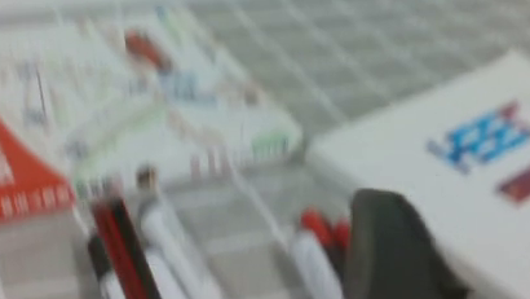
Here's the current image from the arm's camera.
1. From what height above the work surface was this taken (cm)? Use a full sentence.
The lens's height over the work surface is 27.3 centimeters.
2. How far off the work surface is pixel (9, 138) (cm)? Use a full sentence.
Pixel (9, 138) is 1.6 centimeters above the work surface.
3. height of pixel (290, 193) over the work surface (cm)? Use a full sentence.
Relative to the work surface, the height of pixel (290, 193) is 0.0 centimeters.
